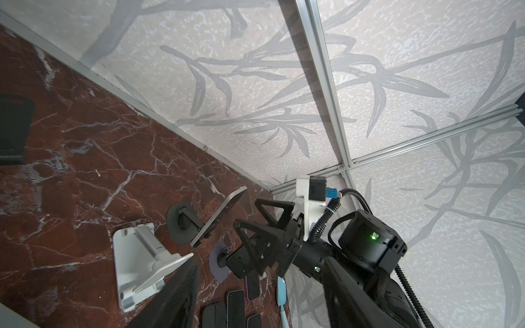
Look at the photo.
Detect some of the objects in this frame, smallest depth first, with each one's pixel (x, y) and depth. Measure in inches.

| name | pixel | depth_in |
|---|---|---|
| white foldable stand | [142, 262] | 12.0 |
| black smartphone | [235, 304] | 18.2 |

